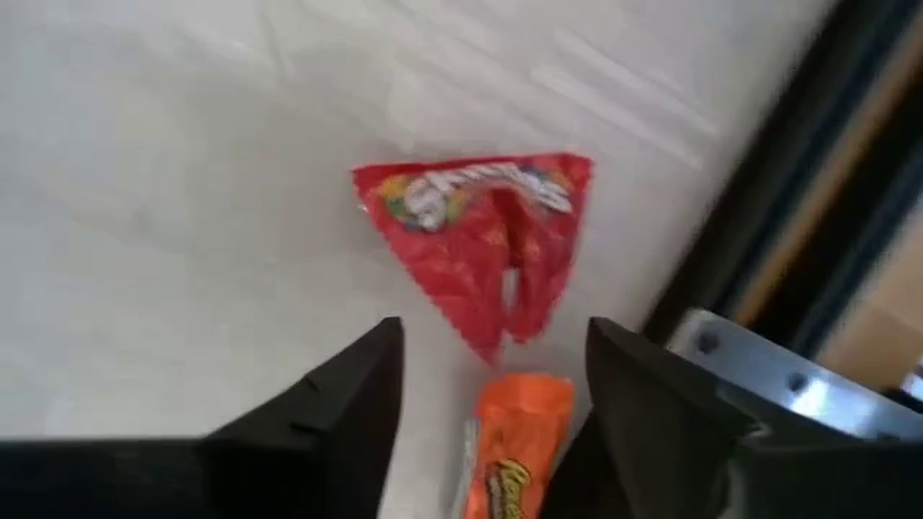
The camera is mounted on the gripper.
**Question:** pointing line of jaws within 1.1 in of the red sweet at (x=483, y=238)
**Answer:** Yes.

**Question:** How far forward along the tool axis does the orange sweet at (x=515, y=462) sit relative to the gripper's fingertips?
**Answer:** Moving straight along its axis, the tool tip reaches the level of the orange sweet at (x=515, y=462) after 4 cm.

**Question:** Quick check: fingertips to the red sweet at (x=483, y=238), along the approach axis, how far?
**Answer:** Along where the gripper points, the separation between its tips and the red sweet at (x=483, y=238) is 4 cm.

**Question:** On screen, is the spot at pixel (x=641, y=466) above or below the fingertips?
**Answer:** In the shot, the spot at pixel (x=641, y=466) is below the fingertips.

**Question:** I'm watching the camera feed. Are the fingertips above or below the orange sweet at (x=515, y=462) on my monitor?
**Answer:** In the photo, the fingertips are above the orange sweet at (x=515, y=462).

